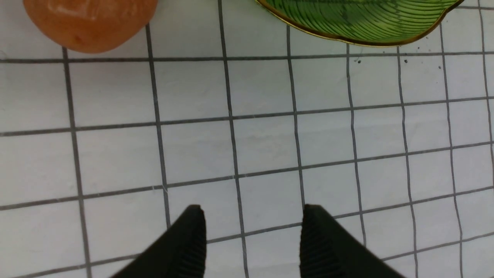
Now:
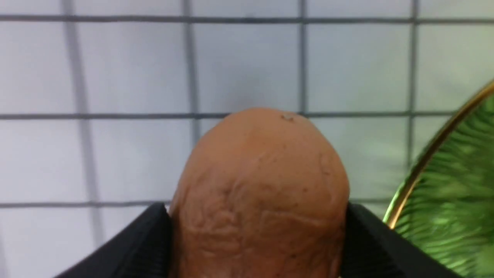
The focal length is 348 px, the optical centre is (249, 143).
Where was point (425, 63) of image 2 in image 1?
out of view
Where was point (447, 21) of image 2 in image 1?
out of view
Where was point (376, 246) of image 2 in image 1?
on the gripper
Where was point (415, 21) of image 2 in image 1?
out of view
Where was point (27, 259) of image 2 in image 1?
out of view
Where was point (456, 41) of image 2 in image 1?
out of view
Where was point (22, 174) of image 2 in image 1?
out of view
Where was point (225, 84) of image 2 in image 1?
out of view
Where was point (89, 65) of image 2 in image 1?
out of view
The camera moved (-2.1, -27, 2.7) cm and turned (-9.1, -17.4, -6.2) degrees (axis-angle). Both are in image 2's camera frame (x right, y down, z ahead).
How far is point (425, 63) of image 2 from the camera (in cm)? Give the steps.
Same point in image 1: out of view, so can't triangulate
Estimated depth ~ 16.0 cm
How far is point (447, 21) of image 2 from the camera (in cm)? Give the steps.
Same point in image 1: out of view, so can't triangulate
Estimated depth ~ 15.7 cm
